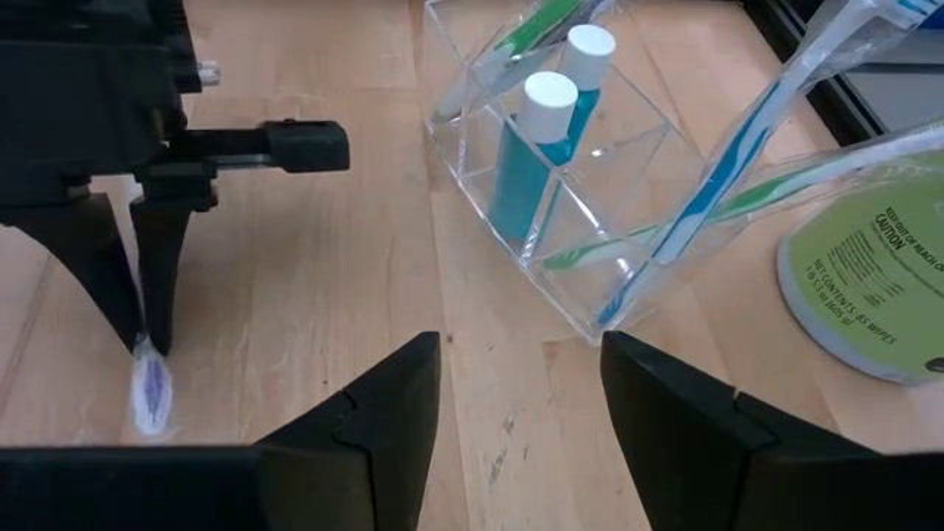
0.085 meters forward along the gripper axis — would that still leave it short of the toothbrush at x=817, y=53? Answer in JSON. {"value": false}
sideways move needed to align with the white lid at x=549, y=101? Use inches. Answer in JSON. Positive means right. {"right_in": 0.8}
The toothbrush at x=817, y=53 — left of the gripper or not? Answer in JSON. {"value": false}
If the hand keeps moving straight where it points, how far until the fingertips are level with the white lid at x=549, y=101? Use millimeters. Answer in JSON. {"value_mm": 107}
